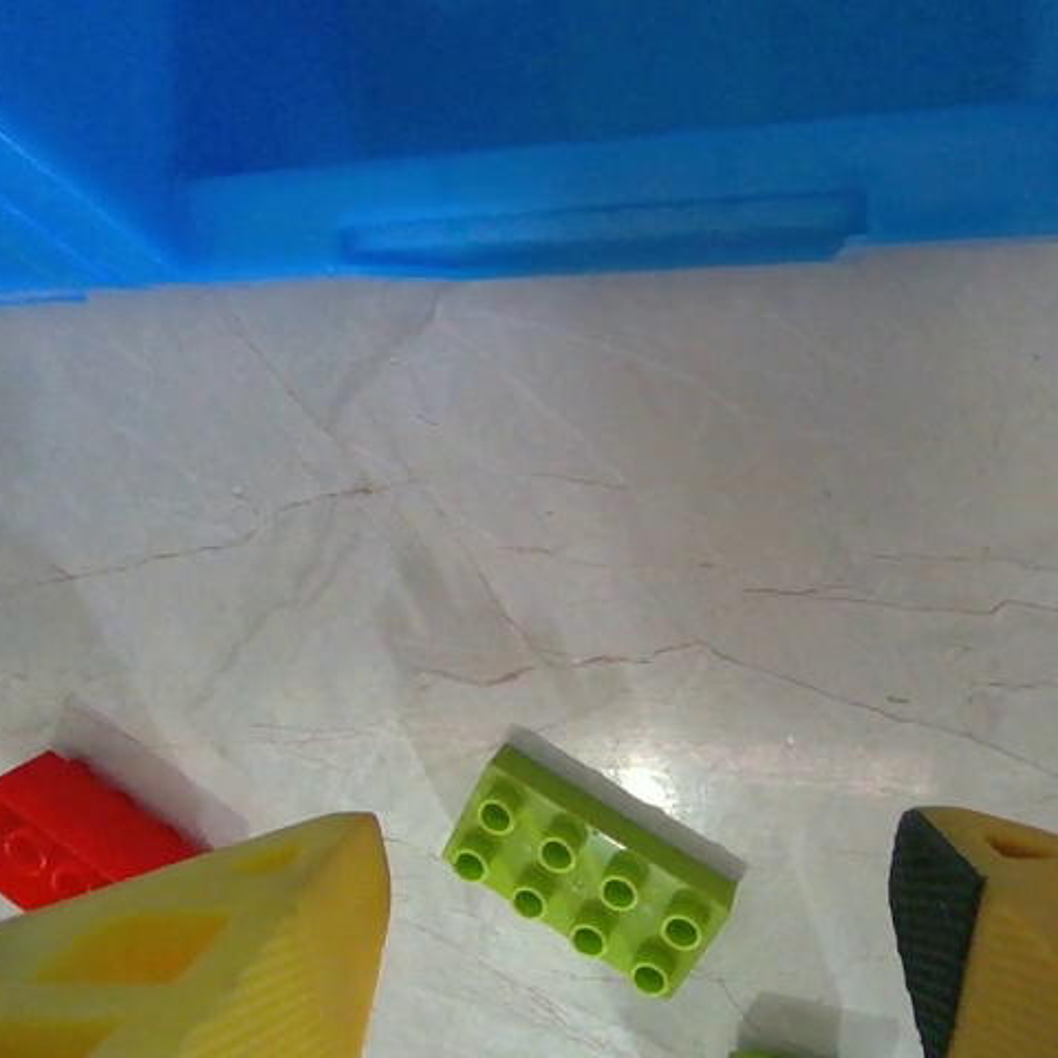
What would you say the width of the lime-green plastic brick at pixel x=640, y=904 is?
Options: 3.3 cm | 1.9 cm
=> 3.3 cm
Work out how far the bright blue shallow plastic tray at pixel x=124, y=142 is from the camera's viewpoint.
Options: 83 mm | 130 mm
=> 130 mm
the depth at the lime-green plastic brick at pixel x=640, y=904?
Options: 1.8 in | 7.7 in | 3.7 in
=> 7.7 in
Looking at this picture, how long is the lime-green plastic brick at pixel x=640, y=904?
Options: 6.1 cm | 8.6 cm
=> 6.1 cm
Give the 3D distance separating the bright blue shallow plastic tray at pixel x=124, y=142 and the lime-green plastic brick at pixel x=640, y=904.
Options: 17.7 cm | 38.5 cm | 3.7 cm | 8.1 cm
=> 17.7 cm
